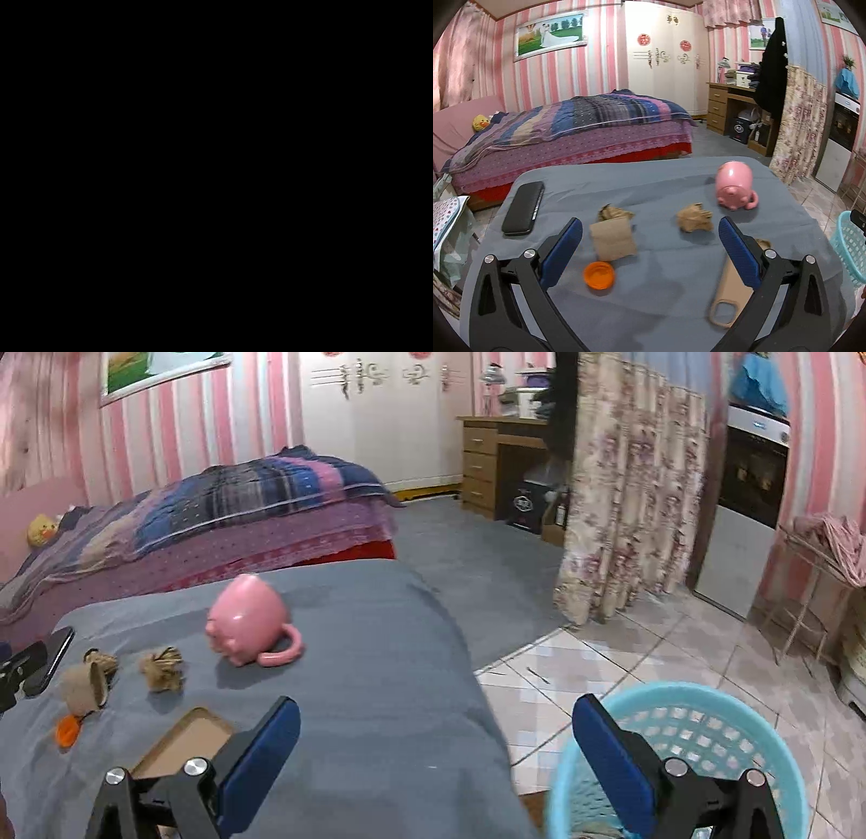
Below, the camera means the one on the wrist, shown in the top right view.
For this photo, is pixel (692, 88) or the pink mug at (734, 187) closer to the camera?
the pink mug at (734, 187)
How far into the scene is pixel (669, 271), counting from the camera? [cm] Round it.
around 19cm
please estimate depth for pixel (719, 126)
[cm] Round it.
around 223cm
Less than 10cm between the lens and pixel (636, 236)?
no
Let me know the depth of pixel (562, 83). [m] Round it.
around 2.29m
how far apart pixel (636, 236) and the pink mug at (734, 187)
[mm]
around 185mm
